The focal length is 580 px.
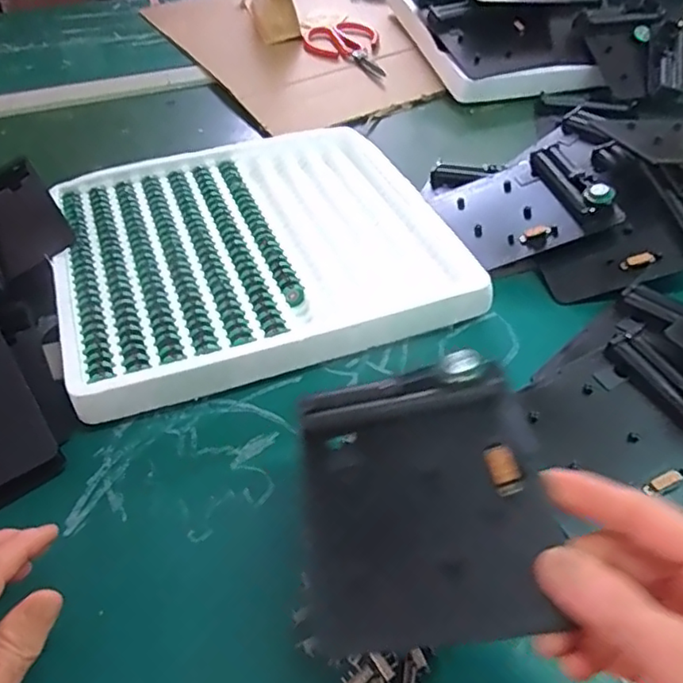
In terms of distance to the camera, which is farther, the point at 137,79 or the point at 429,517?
the point at 137,79

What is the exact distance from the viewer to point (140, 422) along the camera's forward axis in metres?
0.395

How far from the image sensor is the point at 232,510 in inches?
14.13

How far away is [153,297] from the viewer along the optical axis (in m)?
0.440

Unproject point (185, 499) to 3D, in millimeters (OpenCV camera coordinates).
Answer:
(-100, 100, 360)

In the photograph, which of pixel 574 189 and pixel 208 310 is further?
pixel 574 189

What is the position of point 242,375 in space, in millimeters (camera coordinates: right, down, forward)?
(-70, 24, 400)

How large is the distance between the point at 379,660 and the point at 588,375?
23.8 cm

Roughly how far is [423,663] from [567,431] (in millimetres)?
175

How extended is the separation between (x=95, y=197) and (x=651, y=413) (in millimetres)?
492

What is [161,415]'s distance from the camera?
15.75 inches

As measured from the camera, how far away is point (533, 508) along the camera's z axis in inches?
10.28

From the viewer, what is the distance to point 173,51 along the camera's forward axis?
82.0 centimetres

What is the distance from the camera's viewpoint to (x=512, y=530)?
0.850 ft

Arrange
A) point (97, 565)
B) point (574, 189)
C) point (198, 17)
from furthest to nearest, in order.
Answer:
1. point (198, 17)
2. point (574, 189)
3. point (97, 565)

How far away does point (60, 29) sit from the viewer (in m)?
0.854

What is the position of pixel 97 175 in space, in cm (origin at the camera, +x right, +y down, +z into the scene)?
(-24.1, -16.3, 55.2)

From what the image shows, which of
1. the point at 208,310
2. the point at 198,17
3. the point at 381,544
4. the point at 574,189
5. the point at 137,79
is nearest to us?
the point at 381,544

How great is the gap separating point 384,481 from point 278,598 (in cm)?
10.5

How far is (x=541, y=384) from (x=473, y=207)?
0.198 meters

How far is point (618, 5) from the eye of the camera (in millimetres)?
763

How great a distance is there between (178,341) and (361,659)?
0.765ft
